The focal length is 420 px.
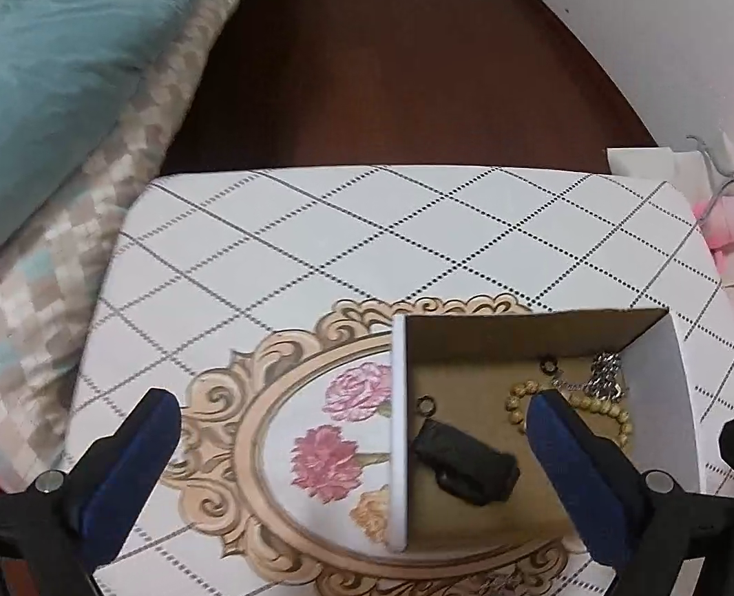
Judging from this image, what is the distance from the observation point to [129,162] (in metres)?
0.387

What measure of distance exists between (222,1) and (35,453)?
793 mm

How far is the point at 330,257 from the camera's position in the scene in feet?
1.046

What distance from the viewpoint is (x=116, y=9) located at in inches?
12.89

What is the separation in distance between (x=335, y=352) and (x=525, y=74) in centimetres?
131.2

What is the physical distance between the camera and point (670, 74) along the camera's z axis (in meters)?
0.778

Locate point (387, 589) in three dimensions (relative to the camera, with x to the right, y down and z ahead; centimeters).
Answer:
(1.4, 17.7, 21.2)

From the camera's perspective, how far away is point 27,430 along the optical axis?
0.805ft

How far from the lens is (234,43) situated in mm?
1275

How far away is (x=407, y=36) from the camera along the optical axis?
1283mm

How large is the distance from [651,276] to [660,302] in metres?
0.026

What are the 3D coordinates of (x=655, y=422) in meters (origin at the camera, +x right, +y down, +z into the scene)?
(0.190, 0.085, 0.223)

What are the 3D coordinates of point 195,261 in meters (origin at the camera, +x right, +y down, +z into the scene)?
(-0.136, -0.028, 0.317)

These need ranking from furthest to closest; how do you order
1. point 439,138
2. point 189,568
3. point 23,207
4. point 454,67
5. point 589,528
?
1. point 454,67
2. point 439,138
3. point 23,207
4. point 189,568
5. point 589,528

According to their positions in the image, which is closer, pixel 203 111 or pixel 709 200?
pixel 709 200

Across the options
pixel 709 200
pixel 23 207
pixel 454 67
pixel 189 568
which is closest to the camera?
pixel 189 568

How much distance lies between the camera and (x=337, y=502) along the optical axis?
23.8cm

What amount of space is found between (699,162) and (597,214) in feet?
2.131

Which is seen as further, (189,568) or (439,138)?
(439,138)

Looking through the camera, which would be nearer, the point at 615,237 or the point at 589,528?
the point at 589,528

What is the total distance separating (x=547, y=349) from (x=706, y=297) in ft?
0.654

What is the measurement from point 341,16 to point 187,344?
1.557 m

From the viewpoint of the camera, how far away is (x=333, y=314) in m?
0.297
